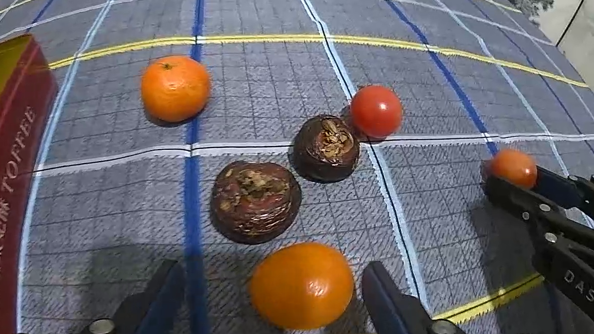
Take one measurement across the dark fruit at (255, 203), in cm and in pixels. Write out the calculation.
Real size ~ 4.0 cm
Edges: (210, 201), (300, 205)
Size in pixels = sqrt((300 - 210)**2 + (205 - 201)**2) = 90 px
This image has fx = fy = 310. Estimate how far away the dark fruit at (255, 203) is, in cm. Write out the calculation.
Distance from the camera = focal length * real size / size in pixels = 310 * 4.0 / 90 = 13.8 cm
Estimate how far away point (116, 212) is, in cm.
14.3
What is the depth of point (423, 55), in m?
0.241
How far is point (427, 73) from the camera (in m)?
0.227
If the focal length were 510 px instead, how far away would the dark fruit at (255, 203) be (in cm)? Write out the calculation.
Distance from the camera = focal length * real size / size in pixels = 510 * 4.0 / 90 = 22.7 cm
